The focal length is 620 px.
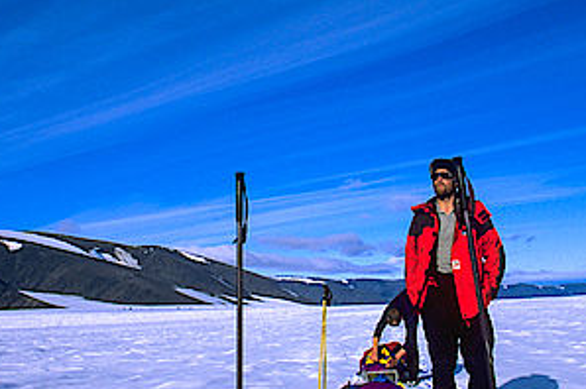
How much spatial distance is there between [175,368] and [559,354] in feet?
23.4

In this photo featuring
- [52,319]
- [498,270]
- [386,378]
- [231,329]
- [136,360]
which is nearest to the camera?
[498,270]

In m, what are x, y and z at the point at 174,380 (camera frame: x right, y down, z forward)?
(-1.99, 3.09, 10.35)

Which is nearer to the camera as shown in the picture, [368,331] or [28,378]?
[28,378]

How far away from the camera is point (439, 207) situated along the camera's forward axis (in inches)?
193

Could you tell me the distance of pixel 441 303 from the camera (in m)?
4.90

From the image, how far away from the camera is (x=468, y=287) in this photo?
4.64 m

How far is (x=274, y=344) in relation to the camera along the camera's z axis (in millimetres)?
16735

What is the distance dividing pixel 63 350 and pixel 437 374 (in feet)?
48.8

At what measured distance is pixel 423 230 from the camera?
489cm

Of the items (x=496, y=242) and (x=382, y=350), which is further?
(x=382, y=350)

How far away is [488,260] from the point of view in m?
4.71

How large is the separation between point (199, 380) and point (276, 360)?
2.64 metres

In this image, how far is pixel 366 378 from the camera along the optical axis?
6.51 m

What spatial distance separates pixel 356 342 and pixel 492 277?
1264cm

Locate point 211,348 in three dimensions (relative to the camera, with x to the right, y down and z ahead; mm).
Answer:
(-2221, 4169, 16793)

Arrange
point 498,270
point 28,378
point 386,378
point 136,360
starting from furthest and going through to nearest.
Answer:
point 136,360 → point 28,378 → point 386,378 → point 498,270

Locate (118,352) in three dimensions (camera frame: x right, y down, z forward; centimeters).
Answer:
(-456, 415, 1615)

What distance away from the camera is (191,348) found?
1695 cm

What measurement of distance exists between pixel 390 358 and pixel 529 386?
2287 mm

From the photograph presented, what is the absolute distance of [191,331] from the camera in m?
27.2

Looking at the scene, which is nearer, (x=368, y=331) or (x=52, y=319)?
(x=368, y=331)

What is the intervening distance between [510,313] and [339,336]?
609 inches
